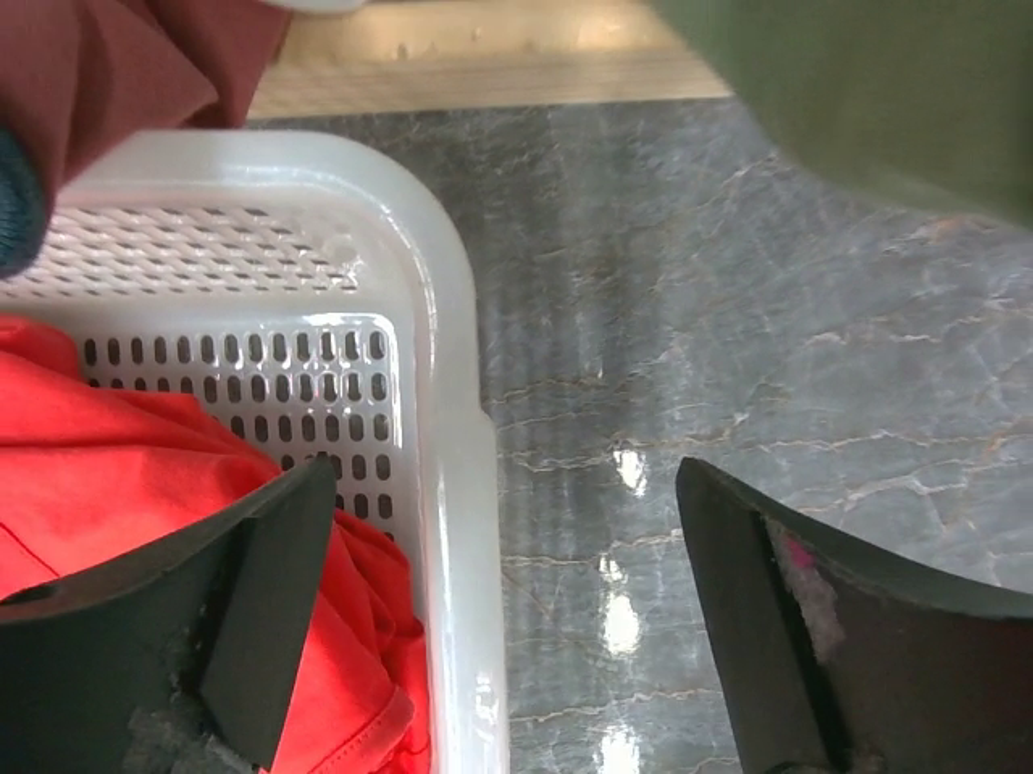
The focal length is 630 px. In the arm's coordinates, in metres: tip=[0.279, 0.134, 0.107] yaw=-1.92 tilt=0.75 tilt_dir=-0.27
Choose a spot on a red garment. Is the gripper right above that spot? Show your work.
Red garment: at (105, 468)
Spot straight below the gripper: (505, 476)
Gap right in the picture ≈ -0.123 m
Gap up in the picture ≈ -0.007 m
Picture right, in the arm's axes = (cos(yaw), sin(yaw)) = (cos(-1.92), sin(-1.92)) = (-0.342, -0.940)
Picture up, in the arm's axes = (-sin(yaw), cos(yaw)) = (0.940, -0.342)
Move = gap right × picture right + gap up × picture up = -0.123 × (-0.342, -0.940) + (-0.007) × (0.940, -0.342) = (0.035, 0.118) m
Goal = tip + move = (0.279, 0.134) + (0.035, 0.118) = (0.314, 0.252) m
Length of the move = √(0.035² + 0.118²) = 0.123 m
Lined up (within 0.02 m)? 0.123 ≥ 0.02, so no
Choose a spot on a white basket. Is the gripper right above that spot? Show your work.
White basket: at (278, 274)
Spot straight below the gripper: (505, 476)
Gap right in the picture ≈ -0.081 m
Gap up in the picture ≈ 0.052 m
Picture right, in the arm's axes = (cos(yaw), sin(yaw)) = (cos(-1.92), sin(-1.92)) = (-0.342, -0.940)
Picture up, in the arm's axes = (-sin(yaw), cos(yaw)) = (0.940, -0.342)
Move = gap right × picture right + gap up × picture up = -0.081 × (-0.342, -0.940) + 0.052 × (0.940, -0.342) = (0.077, 0.058) m
Goal = tip + move = (0.279, 0.134) + (0.077, 0.058) = (0.356, 0.192) m
Length of the move = √(0.077² + 0.058²) = 0.096 m
Lined up (within 0.02 m)? 0.096 ≥ 0.02, so no
